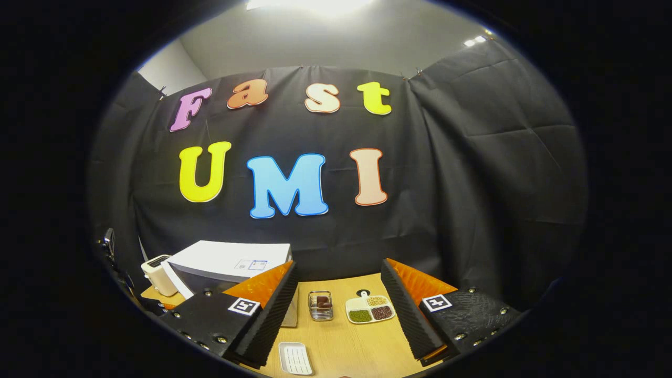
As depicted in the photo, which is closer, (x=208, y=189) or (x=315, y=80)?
(x=208, y=189)

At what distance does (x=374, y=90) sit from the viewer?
79.4 centimetres

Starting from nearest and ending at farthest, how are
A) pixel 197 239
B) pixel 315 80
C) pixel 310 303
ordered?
pixel 310 303 → pixel 197 239 → pixel 315 80

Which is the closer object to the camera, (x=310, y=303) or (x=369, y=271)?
(x=310, y=303)

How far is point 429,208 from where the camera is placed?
0.743 m

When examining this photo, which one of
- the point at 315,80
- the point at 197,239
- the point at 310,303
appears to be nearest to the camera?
the point at 310,303

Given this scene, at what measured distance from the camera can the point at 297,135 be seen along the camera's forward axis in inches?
28.00

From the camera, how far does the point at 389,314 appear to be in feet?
1.273

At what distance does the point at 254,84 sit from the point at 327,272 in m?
1.153

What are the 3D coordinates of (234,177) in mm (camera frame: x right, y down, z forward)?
(-451, -76, 636)

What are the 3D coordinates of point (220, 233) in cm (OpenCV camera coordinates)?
(-53.3, 21.2, 61.0)

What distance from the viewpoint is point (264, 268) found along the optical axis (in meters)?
0.388

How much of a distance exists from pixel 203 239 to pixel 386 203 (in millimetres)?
916

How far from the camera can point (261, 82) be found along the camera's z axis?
2.138ft

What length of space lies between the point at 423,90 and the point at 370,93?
0.324 metres

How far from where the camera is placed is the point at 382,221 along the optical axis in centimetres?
78.3

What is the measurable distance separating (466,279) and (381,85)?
1.255 meters

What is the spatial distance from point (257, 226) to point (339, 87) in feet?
2.972

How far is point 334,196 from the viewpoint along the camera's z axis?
74.9 centimetres

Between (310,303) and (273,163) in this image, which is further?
(273,163)

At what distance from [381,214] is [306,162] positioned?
451 mm

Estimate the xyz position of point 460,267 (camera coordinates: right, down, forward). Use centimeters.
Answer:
(55.1, 38.2, 53.3)

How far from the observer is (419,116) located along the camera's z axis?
0.772 metres
